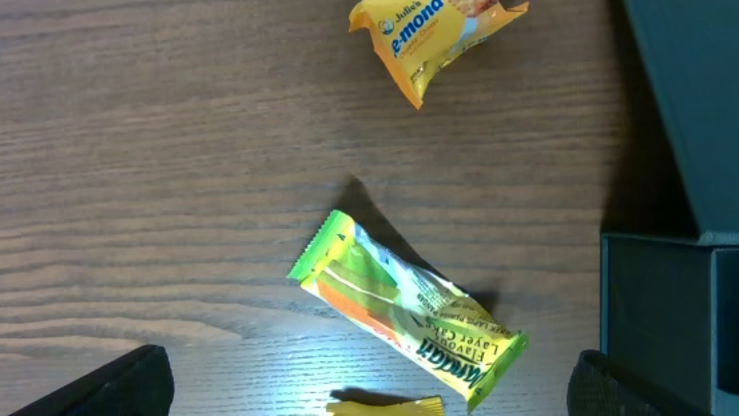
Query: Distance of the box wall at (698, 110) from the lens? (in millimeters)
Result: It's about 182 millimeters away.
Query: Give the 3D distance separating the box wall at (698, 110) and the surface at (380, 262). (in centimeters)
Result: 15.4 centimeters or so.
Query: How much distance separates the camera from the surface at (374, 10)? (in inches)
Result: Roughly 8.8 inches from the viewpoint.
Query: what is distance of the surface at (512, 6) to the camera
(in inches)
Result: I'd estimate 9.4 inches.
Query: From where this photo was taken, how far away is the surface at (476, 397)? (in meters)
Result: Depth: 0.216 meters.
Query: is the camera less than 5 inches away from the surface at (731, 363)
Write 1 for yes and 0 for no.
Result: 0
